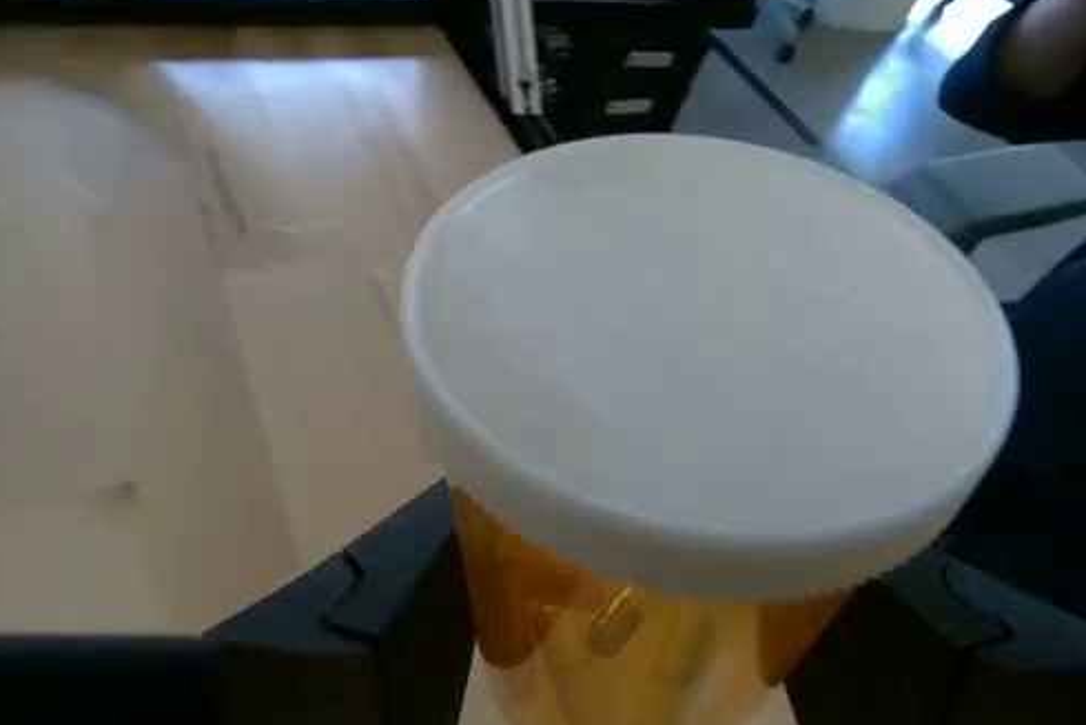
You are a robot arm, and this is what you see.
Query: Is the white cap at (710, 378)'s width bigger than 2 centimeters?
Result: Yes.
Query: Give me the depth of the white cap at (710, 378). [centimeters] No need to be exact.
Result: 6 centimeters.
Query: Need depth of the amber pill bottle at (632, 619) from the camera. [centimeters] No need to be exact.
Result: 6 centimeters.
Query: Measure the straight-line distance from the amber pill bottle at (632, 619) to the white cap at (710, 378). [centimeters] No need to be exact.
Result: 2 centimeters.
